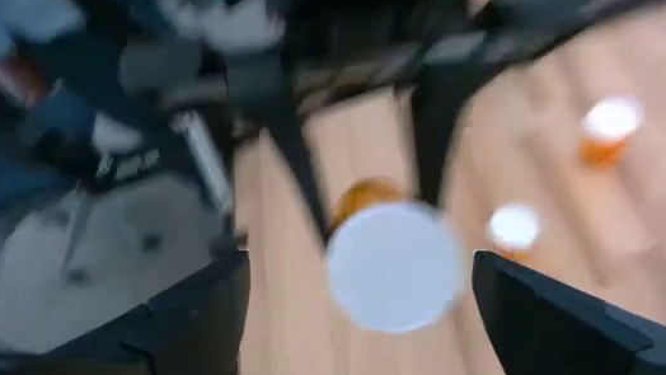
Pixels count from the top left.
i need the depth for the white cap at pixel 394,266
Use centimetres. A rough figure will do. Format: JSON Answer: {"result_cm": 14}
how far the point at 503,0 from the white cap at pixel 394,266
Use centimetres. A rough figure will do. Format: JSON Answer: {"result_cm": 11}
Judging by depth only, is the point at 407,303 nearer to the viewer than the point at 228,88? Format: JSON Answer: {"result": true}
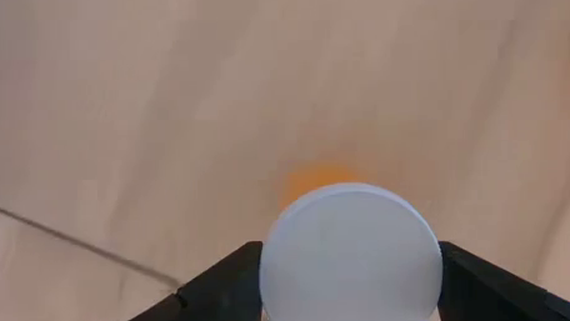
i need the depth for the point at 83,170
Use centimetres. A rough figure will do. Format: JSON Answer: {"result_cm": 22}
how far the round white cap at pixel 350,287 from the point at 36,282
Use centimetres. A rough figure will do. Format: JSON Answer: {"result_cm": 21}
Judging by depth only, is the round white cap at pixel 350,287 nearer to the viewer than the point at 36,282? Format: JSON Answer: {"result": true}
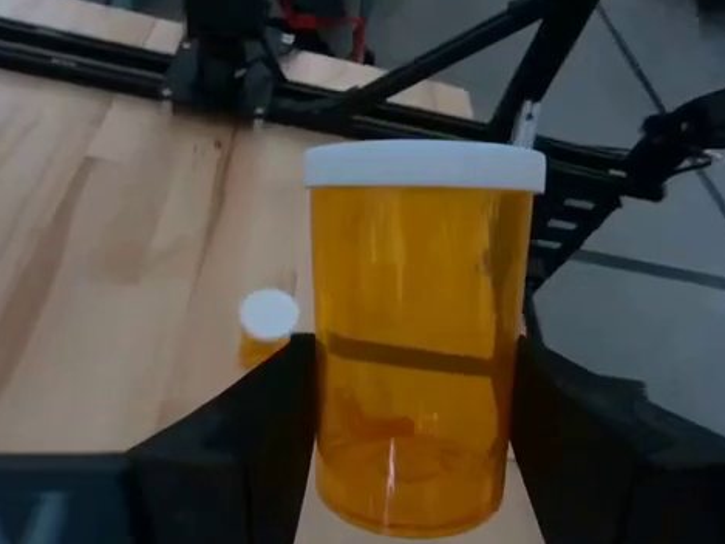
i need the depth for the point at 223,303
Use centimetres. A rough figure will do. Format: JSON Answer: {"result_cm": 46}
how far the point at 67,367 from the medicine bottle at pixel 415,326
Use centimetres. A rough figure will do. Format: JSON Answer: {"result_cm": 39}
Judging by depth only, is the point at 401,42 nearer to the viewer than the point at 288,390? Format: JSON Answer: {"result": false}
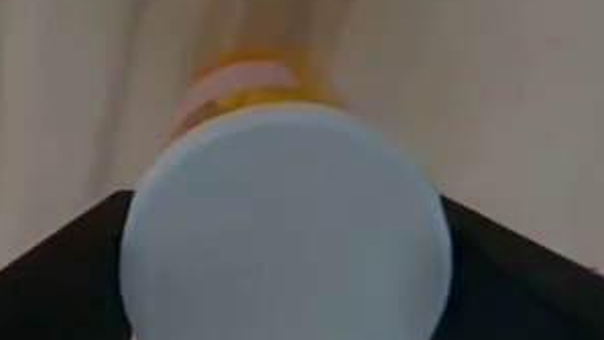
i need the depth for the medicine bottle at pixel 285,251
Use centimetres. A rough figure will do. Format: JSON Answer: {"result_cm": 9}
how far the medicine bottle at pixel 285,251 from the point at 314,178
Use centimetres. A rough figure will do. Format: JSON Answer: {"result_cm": 1}
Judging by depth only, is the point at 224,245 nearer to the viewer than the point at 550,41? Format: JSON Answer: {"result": true}
